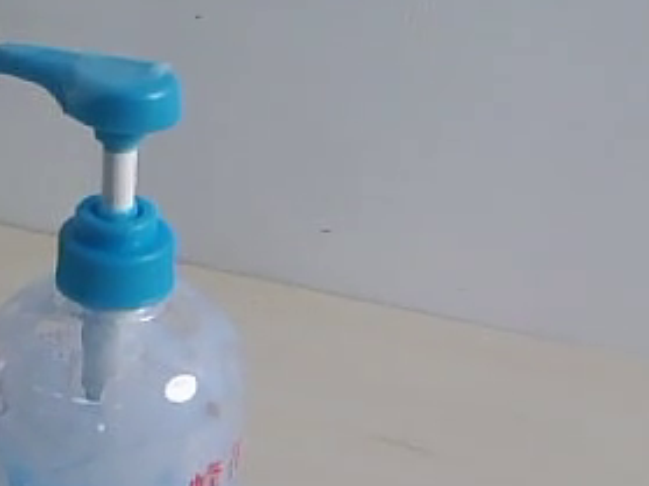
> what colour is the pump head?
bright blue
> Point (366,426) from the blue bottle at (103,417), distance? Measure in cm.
30.9cm
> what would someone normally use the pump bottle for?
It's for dispensing a liquid such as soap or lotion by pressing down on the top.
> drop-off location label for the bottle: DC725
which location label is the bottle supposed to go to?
DC725
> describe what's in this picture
A translucent bottle with a blue pump top and some red lettering stands on a pale surface in front of a plain grey wall.
